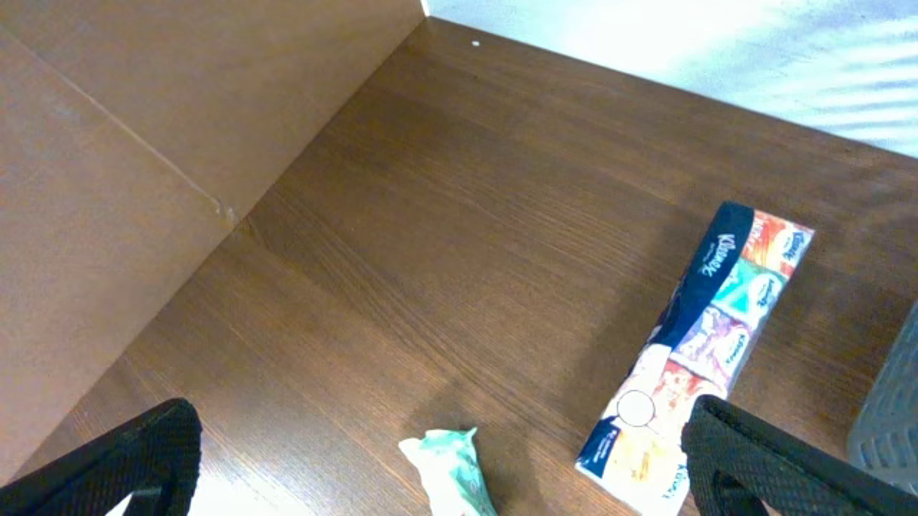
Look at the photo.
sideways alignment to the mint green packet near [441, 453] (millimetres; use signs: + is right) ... -15
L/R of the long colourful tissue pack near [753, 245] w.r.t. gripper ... right
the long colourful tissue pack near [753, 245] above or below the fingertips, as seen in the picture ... above
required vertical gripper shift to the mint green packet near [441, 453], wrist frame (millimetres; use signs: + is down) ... 235
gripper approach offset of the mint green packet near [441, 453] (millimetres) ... 199
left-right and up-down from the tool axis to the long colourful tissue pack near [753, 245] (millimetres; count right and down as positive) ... [244, 87]
